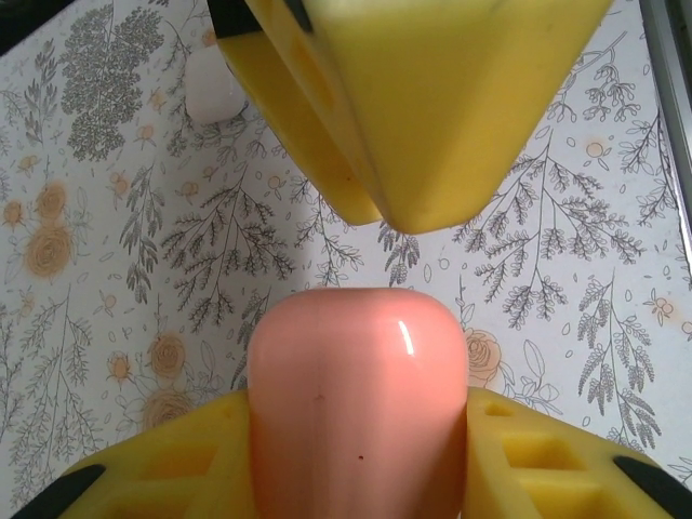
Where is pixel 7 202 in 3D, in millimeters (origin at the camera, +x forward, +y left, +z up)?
(353, 290, 49)

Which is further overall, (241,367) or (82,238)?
(82,238)

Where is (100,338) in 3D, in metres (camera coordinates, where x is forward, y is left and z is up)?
(0.300, 0.179, -0.057)

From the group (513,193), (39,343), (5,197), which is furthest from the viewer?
(5,197)

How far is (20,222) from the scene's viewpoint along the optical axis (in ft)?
1.13

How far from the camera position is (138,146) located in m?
0.33

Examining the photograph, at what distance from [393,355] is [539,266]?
192 mm

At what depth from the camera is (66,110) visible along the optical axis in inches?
14.15

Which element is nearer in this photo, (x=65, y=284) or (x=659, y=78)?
(x=659, y=78)

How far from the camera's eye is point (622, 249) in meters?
0.23

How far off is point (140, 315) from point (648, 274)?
0.32m

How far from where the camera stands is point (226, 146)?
1.016ft

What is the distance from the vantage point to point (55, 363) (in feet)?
1.00

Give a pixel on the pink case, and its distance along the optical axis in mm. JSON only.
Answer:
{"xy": [357, 378], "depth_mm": 75}

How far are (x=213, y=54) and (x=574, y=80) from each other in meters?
0.26

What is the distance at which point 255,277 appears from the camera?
28.1cm

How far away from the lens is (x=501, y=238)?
24.8cm

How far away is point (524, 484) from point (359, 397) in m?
0.03
